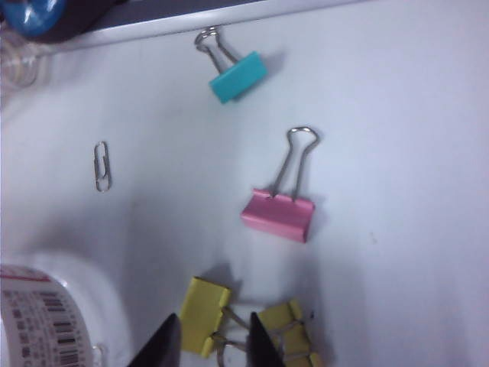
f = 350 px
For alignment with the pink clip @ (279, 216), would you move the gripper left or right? right
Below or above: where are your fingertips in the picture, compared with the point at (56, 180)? below
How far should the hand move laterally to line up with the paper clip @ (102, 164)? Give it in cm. left: 6.8 centimeters
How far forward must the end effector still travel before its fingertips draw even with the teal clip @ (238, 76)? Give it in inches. 3.9 inches
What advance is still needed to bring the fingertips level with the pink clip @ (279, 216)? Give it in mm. 46 millimeters
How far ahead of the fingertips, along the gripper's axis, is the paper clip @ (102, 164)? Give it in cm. 9.3 centimeters
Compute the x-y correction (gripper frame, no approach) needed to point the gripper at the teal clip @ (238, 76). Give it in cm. right: 0.2 centimeters; up: 4.0 centimeters
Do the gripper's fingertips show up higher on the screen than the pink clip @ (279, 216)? no
